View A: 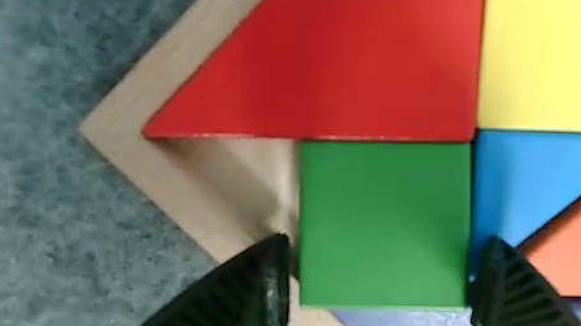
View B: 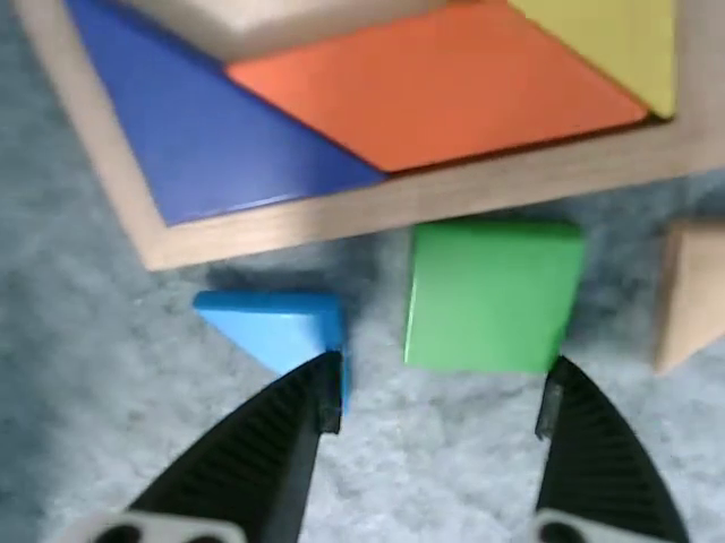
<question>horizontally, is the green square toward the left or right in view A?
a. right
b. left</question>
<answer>a</answer>
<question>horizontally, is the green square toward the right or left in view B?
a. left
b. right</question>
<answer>b</answer>
